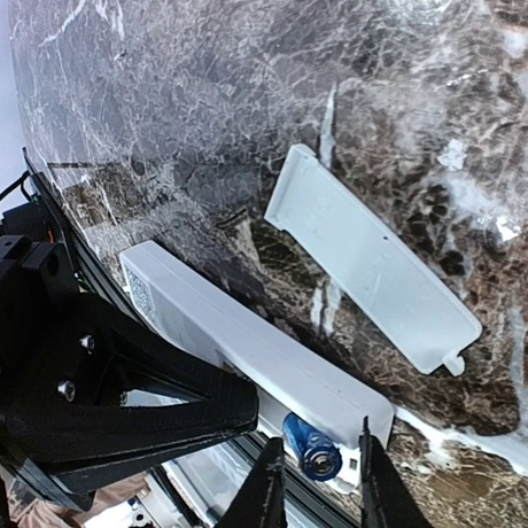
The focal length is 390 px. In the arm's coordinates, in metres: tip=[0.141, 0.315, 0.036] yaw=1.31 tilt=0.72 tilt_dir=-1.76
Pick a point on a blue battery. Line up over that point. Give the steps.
Blue battery: at (317, 453)
Where the gripper would land: (322, 452)
Gap right in the image ≈ 0.000 m
Gap up in the image ≈ 0.002 m
Image right, in the arm's axes = (cos(yaw), sin(yaw)) = (cos(1.31), sin(1.31)) = (0.258, 0.966)
Image up, in the arm's axes = (-sin(yaw), cos(yaw)) = (-0.966, 0.258)
Move = gap right · image right + gap up · image up = 0.000 · (0.258, 0.966) + 0.002 · (-0.966, 0.258) = (-0.002, 0.001) m
New position = tip + move = (0.141, 0.315) + (-0.002, 0.001) = (0.139, 0.316) m
Distance to move = √((-0.002)² + 0.001²) = 0.002 m
Lined up before the move (within 0.02 m)? 0.002 < 0.02, so yes
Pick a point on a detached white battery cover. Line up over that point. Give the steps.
Detached white battery cover: at (402, 295)
Where the gripper would land: (322, 452)
Gap right in the image ≈ 0.003 m
Gap up in the image ≈ 0.038 m
Image right, in the arm's axes = (cos(yaw), sin(yaw)) = (cos(1.31), sin(1.31)) = (0.258, 0.966)
Image up, in the arm's axes = (-sin(yaw), cos(yaw)) = (-0.966, 0.258)
Move = gap right · image right + gap up · image up = 0.003 · (0.258, 0.966) + 0.038 · (-0.966, 0.258) = (-0.036, 0.013) m
New position = tip + move = (0.141, 0.315) + (-0.036, 0.013) = (0.105, 0.328) m
Distance to move = √((-0.036)² + 0.013²) = 0.038 m
Lined up before the move (within 0.02 m)? 0.038 ≥ 0.02, so no
